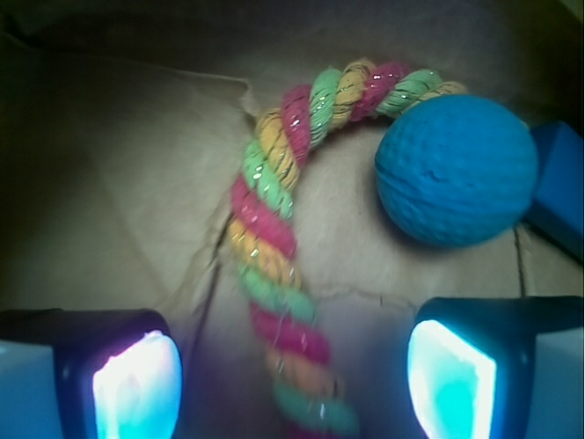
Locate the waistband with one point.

not in view

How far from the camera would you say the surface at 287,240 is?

0.081 m

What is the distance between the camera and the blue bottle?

no blue bottle in view

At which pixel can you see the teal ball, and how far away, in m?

455,170, 0.066 m

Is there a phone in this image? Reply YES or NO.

NO

